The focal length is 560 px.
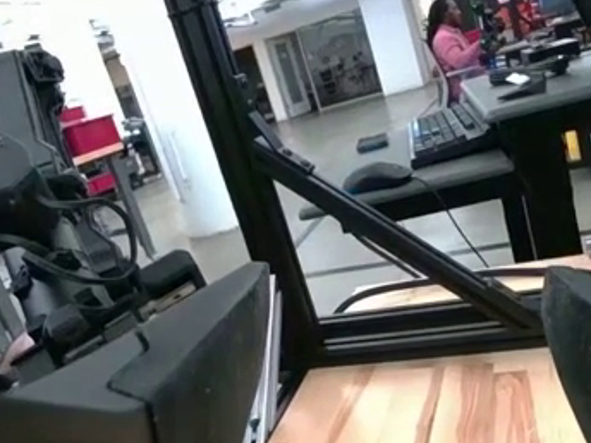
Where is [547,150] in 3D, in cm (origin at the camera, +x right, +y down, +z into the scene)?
(39.3, -11.1, 83.0)

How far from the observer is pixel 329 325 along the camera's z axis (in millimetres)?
611

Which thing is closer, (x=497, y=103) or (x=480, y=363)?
(x=480, y=363)

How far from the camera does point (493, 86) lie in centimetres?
106.3

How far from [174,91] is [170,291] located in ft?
11.19

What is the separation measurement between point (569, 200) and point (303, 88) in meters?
4.04

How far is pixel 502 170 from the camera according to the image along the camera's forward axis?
0.85 meters

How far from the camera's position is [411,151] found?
3.345 feet

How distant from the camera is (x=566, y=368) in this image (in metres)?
0.09

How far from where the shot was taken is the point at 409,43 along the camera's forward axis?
4457mm

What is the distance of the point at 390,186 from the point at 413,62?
3.87m

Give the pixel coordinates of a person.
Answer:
(459, 35)

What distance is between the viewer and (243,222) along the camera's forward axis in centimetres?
54.7

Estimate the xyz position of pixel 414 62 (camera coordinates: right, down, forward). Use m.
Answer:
(0.992, -1.316, 4.489)

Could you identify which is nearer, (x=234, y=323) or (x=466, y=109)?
(x=234, y=323)

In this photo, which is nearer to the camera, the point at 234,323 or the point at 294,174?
the point at 234,323

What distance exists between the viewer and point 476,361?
19.58 inches

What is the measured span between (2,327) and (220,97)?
8.792ft
